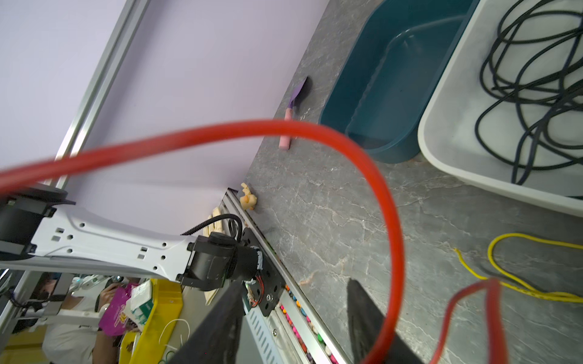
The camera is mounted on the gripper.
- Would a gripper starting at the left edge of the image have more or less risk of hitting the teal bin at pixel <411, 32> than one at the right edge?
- less
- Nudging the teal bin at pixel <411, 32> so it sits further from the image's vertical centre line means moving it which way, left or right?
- right
